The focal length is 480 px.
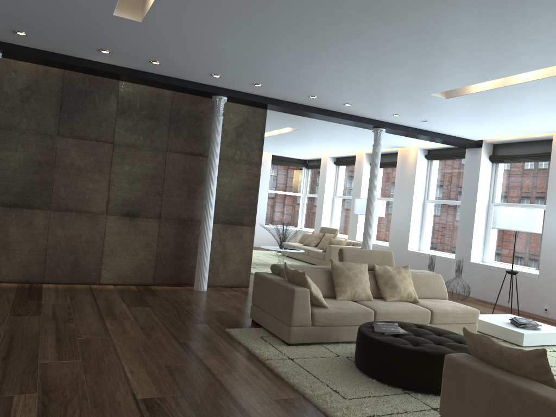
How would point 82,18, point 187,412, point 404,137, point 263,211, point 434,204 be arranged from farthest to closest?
1. point 263,211
2. point 434,204
3. point 404,137
4. point 82,18
5. point 187,412

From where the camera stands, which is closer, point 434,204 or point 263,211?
point 434,204

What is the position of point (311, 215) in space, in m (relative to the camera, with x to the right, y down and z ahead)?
(1.10, 0.24, 15.65)

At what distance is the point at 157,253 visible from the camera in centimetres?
713

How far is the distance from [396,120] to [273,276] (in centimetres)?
409

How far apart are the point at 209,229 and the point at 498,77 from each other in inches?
168

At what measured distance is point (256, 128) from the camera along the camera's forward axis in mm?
7712

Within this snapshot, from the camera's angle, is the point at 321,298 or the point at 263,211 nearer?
the point at 321,298

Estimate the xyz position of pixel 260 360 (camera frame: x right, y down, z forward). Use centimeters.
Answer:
(-15, 134, 424)

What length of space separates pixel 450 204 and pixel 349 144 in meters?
2.72

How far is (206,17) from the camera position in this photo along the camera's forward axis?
14.3 feet

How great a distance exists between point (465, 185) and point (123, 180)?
6524mm

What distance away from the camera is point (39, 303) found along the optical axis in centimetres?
543

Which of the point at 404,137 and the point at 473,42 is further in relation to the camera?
the point at 404,137

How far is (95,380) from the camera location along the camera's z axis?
3.43m

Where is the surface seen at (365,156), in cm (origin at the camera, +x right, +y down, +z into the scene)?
(232, -137, 1276)

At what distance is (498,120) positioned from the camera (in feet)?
24.0

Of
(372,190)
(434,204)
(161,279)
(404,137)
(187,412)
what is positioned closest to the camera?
(187,412)

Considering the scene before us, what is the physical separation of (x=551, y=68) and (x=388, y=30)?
6.75 ft

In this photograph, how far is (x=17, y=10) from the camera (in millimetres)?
4652

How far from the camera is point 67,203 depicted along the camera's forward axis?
6.57m

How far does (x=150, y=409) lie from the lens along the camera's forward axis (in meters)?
3.06

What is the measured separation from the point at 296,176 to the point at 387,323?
11848mm
